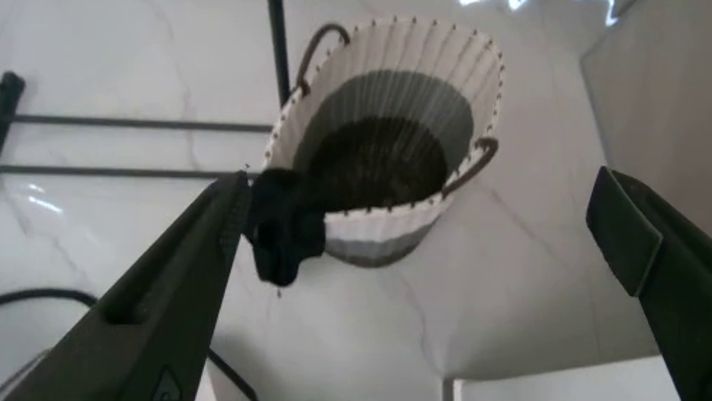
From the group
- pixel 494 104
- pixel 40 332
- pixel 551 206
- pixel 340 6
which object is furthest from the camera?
pixel 340 6

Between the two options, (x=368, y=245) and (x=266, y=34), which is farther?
(x=266, y=34)

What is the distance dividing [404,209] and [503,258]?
55.4 cm

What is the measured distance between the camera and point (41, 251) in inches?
42.15

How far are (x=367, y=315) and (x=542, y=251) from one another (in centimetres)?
49.1

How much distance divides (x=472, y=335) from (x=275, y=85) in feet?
2.770

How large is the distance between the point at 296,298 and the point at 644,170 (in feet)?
3.166

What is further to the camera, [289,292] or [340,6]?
[340,6]

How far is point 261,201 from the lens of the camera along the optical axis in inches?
26.28

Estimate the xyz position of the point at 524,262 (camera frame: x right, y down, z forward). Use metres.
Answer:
(0.434, 0.160, 1.154)

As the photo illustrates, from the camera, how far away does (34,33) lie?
4.238ft

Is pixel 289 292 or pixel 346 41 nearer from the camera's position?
pixel 346 41

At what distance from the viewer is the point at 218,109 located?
1257 mm

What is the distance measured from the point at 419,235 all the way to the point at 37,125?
99.7 centimetres

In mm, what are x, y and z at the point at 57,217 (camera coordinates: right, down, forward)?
(-693, 39, 1103)

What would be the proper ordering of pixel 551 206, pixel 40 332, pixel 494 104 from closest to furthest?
pixel 494 104, pixel 40 332, pixel 551 206

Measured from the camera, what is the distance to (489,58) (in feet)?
2.876

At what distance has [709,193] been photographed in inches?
38.76

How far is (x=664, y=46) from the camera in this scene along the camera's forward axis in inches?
45.35

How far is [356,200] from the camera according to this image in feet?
3.832

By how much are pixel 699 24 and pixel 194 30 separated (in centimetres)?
134.4

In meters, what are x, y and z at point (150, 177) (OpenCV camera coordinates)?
(-0.505, -0.056, 1.163)

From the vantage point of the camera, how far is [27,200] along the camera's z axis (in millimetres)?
1112
